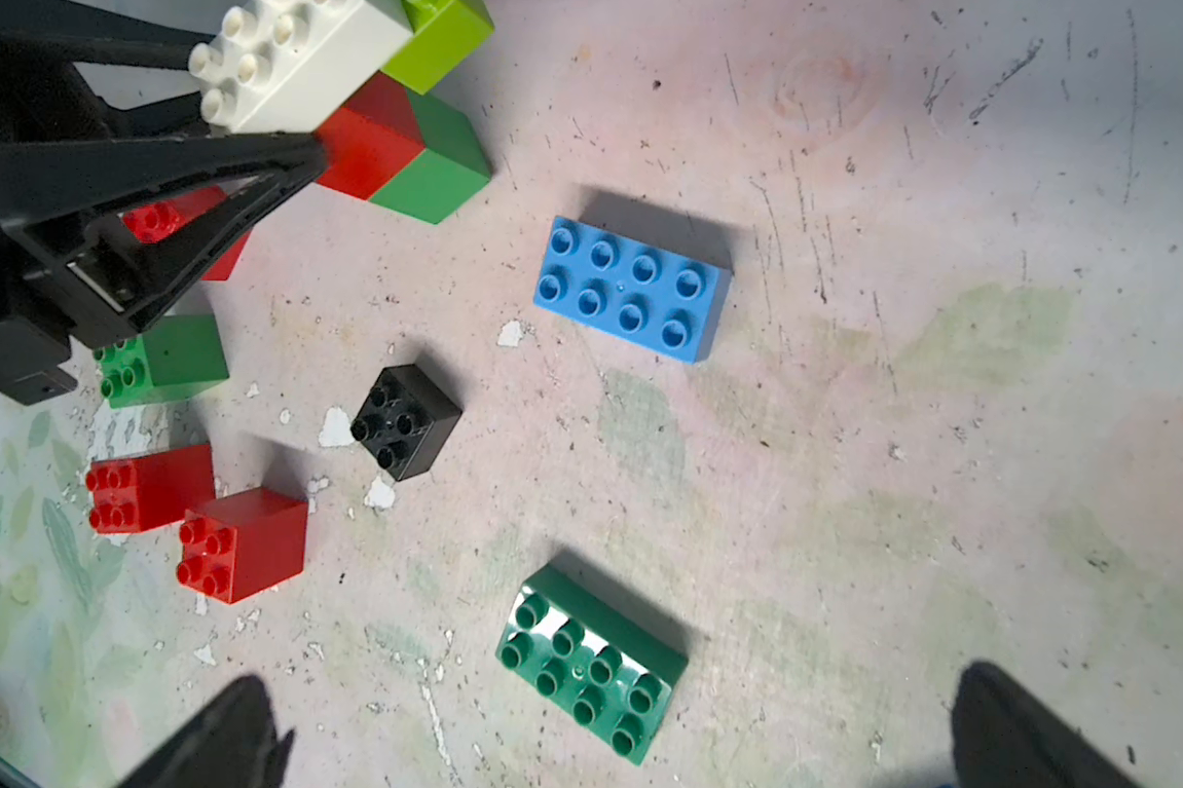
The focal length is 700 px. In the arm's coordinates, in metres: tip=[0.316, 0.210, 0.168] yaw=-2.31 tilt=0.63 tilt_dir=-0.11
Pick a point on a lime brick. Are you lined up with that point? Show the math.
Lime brick: at (441, 6)
Where the gripper would land if lowered straight down: (784, 473)
Offset right in the image ≈ -0.078 m
Offset up in the image ≈ 0.130 m
Image right, in the arm's axes = (cos(yaw), sin(yaw)) = (cos(-2.31), sin(-2.31)) = (-0.674, -0.739)
Image up, in the arm's axes = (-sin(yaw), cos(yaw)) = (0.739, -0.674)
Move = offset right * image right + offset up * image up = -0.078 * (-0.674, -0.739) + 0.130 * (0.739, -0.674) = (0.149, -0.030) m
Target = tip + move = (0.316, 0.210) + (0.149, -0.030) = (0.465, 0.180) m
Distance to move = sqrt(0.149^2 + (-0.030)^2) = 0.152 m
Lined up (within 0.02 m)? 0.152 >= 0.02, so no
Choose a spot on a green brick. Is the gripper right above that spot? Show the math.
Green brick: at (441, 165)
Where the gripper would land if lowered straight down: (784, 473)
Offset right in the image ≈ -0.118 m
Offset up in the image ≈ 0.102 m
Image right, in the arm's axes = (cos(yaw), sin(yaw)) = (cos(-2.31), sin(-2.31)) = (-0.674, -0.739)
Image up, in the arm's axes = (-sin(yaw), cos(yaw)) = (0.739, -0.674)
Move = offset right * image right + offset up * image up = -0.118 * (-0.674, -0.739) + 0.102 * (0.739, -0.674) = (0.155, 0.018) m
Target = tip + move = (0.316, 0.210) + (0.155, 0.018) = (0.471, 0.228) m
Distance to move = sqrt(0.155^2 + 0.018^2) = 0.156 m
Lined up (within 0.02 m)? 0.156 >= 0.02, so no
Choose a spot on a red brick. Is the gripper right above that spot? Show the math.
Red brick: at (364, 134)
Where the gripper would land if lowered straight down: (784, 473)
Offset right in the image ≈ -0.120 m
Offset up in the image ≈ 0.105 m
Image right, in the arm's axes = (cos(yaw), sin(yaw)) = (cos(-2.31), sin(-2.31)) = (-0.674, -0.739)
Image up, in the arm's axes = (-sin(yaw), cos(yaw)) = (0.739, -0.674)
Move = offset right * image right + offset up * image up = -0.120 * (-0.674, -0.739) + 0.105 * (0.739, -0.674) = (0.158, 0.018) m
Target = tip + move = (0.316, 0.210) + (0.158, 0.018) = (0.474, 0.228) m
Distance to move = sqrt(0.158^2 + 0.018^2) = 0.159 m
Lined up (within 0.02 m)? 0.159 >= 0.02, so no
